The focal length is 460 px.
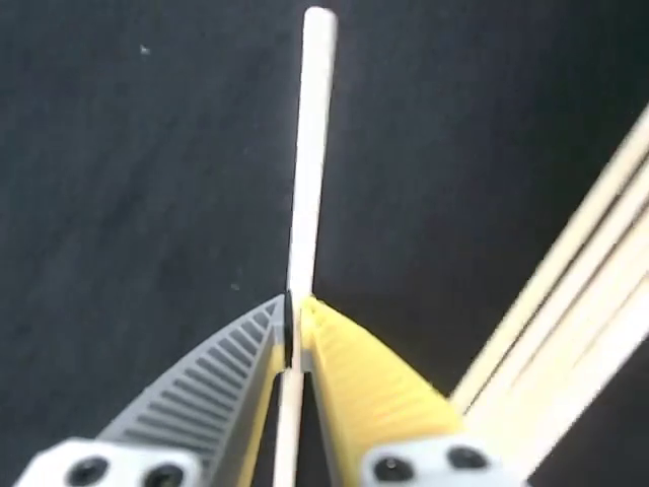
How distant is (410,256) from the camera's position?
129 mm

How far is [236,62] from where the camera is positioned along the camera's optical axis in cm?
11.5

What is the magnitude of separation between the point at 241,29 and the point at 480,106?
0.065 meters

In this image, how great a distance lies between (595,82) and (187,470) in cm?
13.5

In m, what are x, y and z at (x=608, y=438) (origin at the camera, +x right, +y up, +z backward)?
(0.095, -0.065, -0.147)

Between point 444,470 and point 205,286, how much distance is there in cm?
7.7

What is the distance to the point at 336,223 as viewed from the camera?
12.6 cm

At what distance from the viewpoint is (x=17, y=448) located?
129 millimetres

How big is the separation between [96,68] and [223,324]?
0.072 meters

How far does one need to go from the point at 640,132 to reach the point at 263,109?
10.5 cm

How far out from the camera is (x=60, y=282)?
12.2 centimetres

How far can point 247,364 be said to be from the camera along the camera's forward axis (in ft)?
0.333

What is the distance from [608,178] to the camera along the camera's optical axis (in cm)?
13.0

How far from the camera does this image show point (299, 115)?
119 millimetres

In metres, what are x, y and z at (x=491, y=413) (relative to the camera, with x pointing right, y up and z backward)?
(0.051, -0.051, -0.134)

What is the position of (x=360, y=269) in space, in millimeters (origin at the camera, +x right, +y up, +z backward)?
(13, -9, -129)

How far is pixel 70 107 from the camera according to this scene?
4.48 inches

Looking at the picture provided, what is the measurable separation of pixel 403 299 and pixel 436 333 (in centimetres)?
1.5
